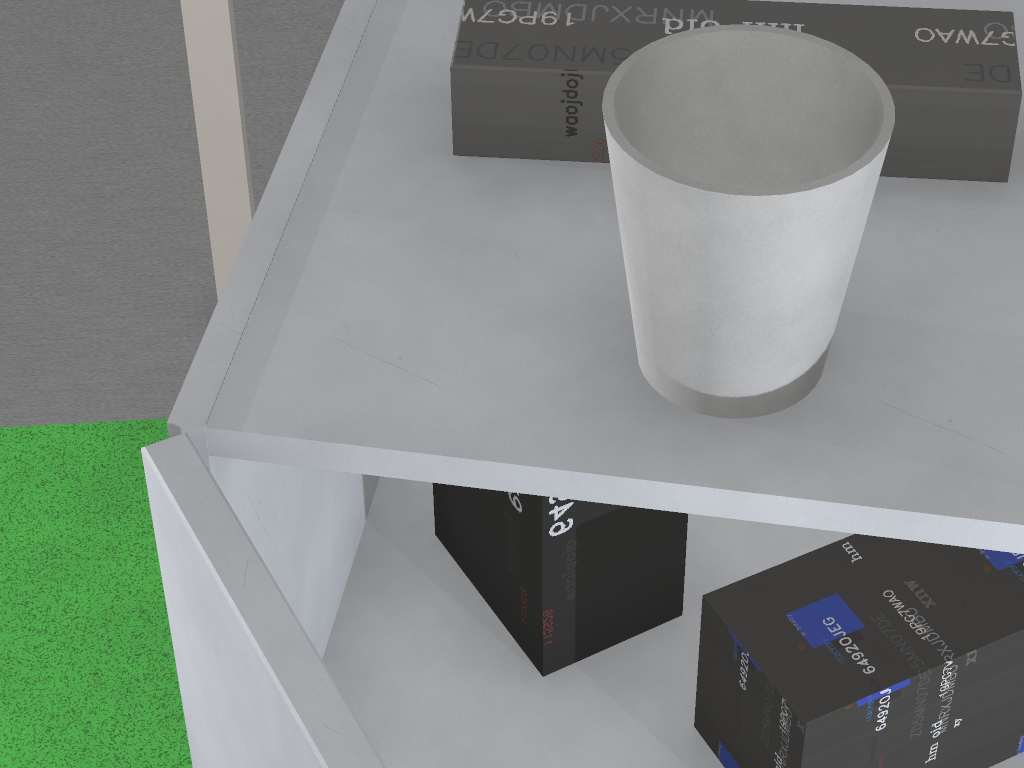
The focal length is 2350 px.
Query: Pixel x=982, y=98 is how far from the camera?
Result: 0.732m
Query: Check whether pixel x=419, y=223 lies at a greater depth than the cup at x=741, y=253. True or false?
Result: true
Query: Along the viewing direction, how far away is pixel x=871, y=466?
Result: 0.658m
